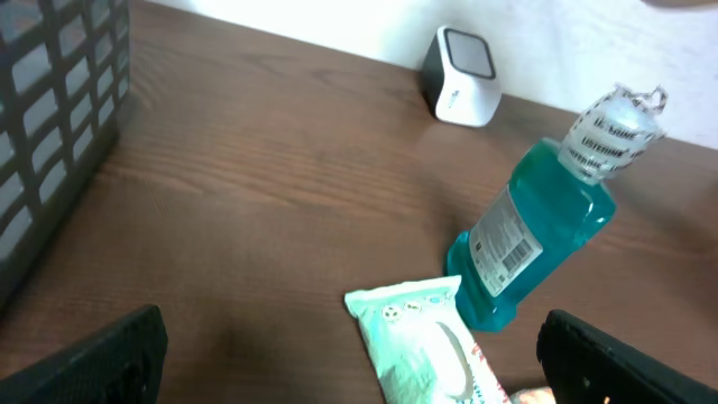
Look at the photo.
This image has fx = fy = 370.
Query: Given pixel (110, 359) and pixel (549, 73), return the one farther from the camera.
a. pixel (549, 73) b. pixel (110, 359)
Result: a
Query: dist pixel (110, 359) to pixel (655, 65)?
a. 140.2 centimetres b. 50.7 centimetres c. 233.2 centimetres d. 84.3 centimetres
Result: d
Query: Calculate the distance from pixel (549, 73) to pixel (616, 61).
a. 11.7 centimetres b. 7.3 centimetres
Result: a
